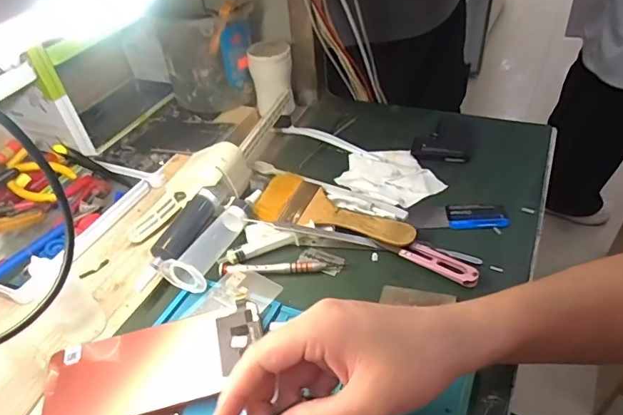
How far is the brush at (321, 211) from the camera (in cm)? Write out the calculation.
Edges: (258, 199), (417, 232)
Physical span parallel to the image plane: about 16.0 cm
Apparent span = sqrt((417 - 258)^2 + (232 - 199)^2) = 162 px
Focal length: about 460 px
Distance from the camera = focal length * physical span / apparent span = 460 * 16.0 / 162 = 45.4 cm
